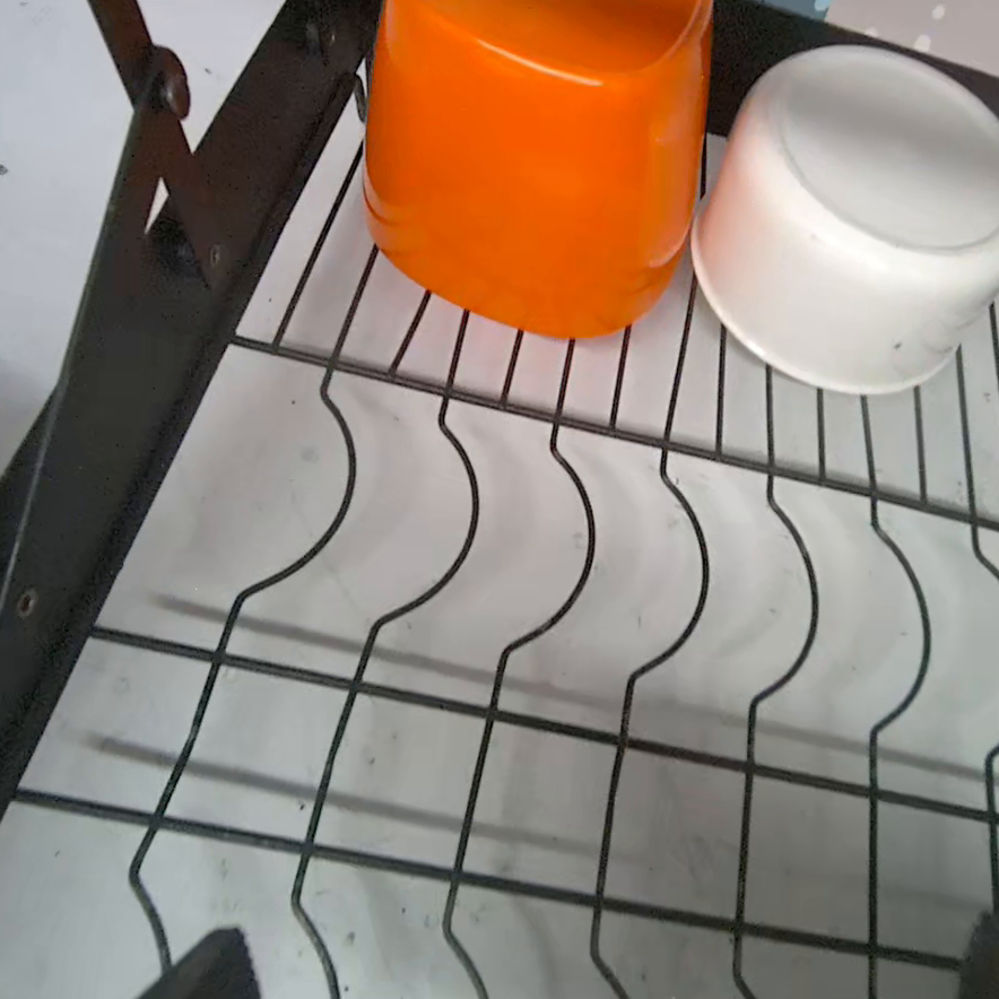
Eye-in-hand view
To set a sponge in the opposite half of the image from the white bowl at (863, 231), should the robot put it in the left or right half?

left

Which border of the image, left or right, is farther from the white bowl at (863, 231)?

left

